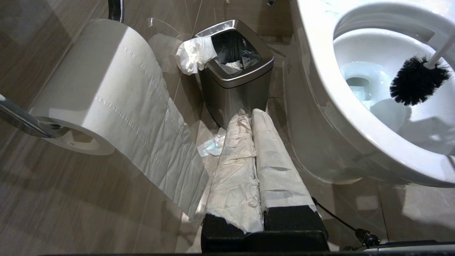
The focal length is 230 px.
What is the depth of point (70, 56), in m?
0.187
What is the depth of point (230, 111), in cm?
73.2
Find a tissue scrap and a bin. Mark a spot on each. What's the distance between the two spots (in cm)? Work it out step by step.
Tissue scrap: pixel (196, 52), depth ≈ 64.5 cm
Bin: pixel (234, 87), depth ≈ 63.4 cm
Gap across the image ≈ 14.6 cm
Depth gap = 64.5 − 63.4 = 1.1 cm
Straight-line distance = √(gap across the image² + depth gap²) = √(14.6² + 1.1²) = 14.6 cm
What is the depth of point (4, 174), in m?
0.206
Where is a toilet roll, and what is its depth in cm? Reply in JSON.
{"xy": [103, 97], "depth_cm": 17.6}
